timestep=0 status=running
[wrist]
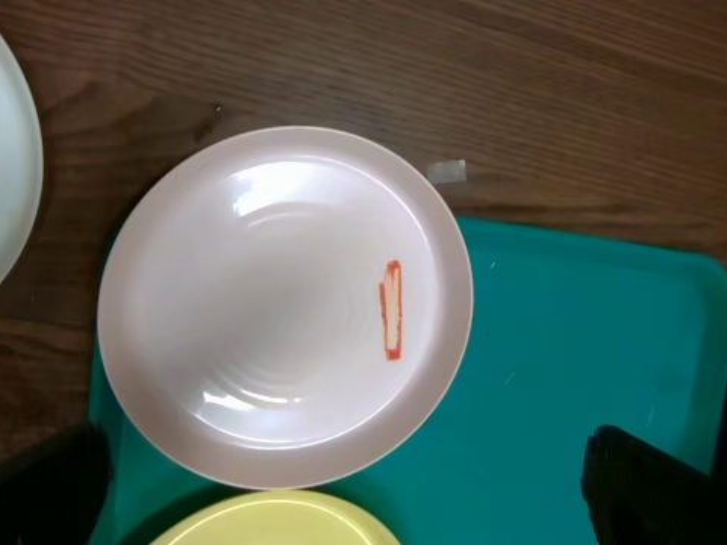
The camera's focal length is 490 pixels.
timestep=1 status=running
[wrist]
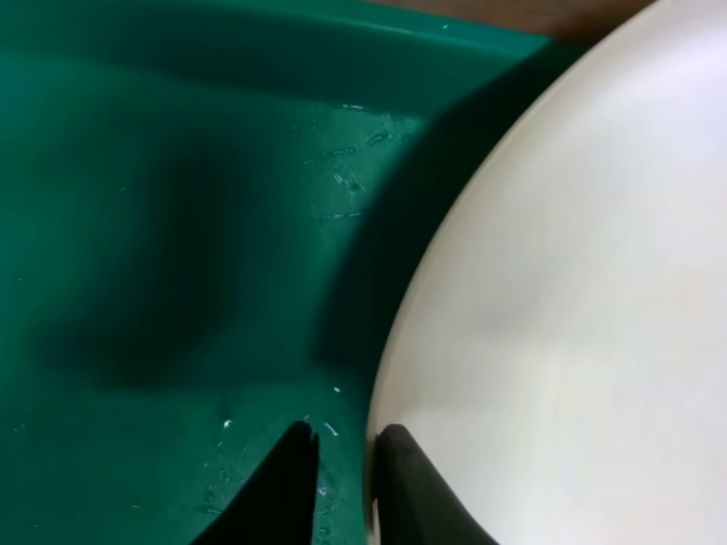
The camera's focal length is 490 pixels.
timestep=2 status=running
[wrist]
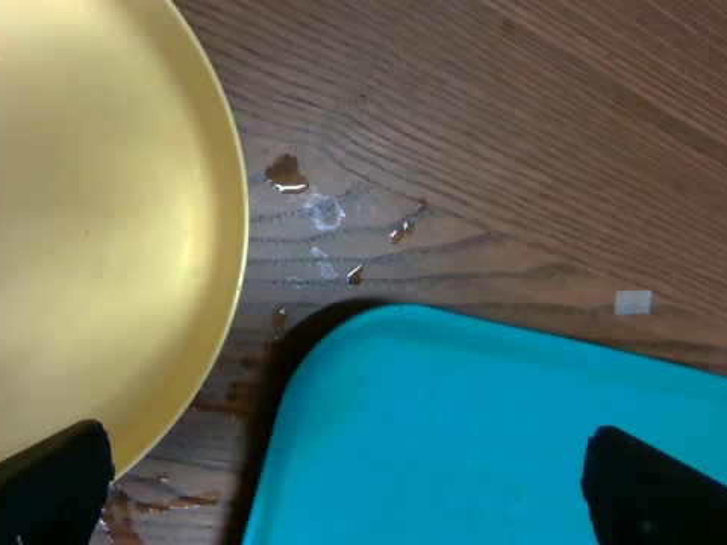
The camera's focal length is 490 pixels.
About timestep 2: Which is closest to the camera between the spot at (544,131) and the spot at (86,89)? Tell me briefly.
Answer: Going with the spot at (86,89).
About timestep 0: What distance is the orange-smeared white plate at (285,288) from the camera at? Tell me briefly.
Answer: Maybe 261 mm.
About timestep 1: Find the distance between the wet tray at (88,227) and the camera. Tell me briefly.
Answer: Estimated at 98 mm.
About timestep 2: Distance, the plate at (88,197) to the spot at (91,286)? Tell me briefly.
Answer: It comes to 29 mm.
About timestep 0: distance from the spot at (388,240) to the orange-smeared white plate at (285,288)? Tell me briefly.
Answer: roughly 60 mm
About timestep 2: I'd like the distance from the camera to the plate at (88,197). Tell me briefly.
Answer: It's 158 mm away.
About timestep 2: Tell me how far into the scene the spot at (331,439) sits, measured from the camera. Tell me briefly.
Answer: I'd estimate 199 mm.
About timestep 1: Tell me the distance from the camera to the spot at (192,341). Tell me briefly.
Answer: It's about 105 mm away.
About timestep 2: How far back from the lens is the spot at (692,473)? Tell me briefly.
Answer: It's 75 mm away.
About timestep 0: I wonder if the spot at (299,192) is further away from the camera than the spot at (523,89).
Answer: no
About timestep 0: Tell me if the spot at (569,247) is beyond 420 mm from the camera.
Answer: no
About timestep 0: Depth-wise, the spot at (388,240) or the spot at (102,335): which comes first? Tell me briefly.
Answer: The spot at (102,335), I think.
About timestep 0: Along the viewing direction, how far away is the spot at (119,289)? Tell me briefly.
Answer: Close to 222 mm.
